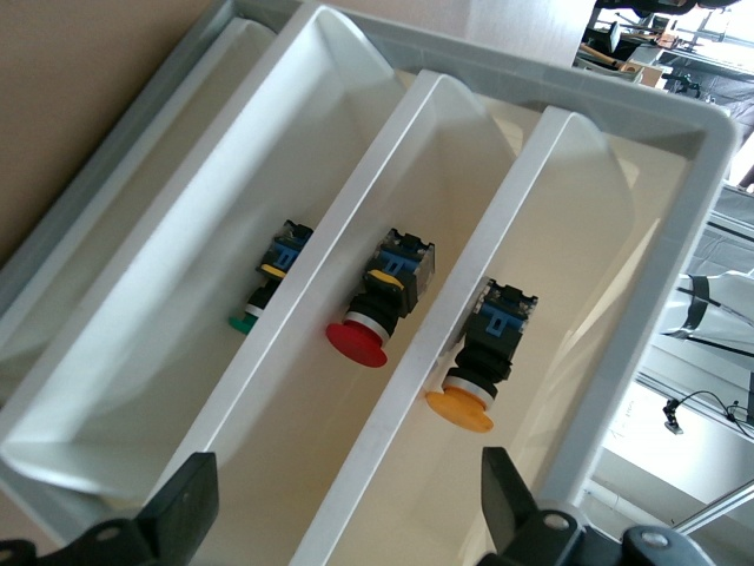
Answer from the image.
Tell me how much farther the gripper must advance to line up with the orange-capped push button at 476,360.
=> 8.7 cm along the approach axis.
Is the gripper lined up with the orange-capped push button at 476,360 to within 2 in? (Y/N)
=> N
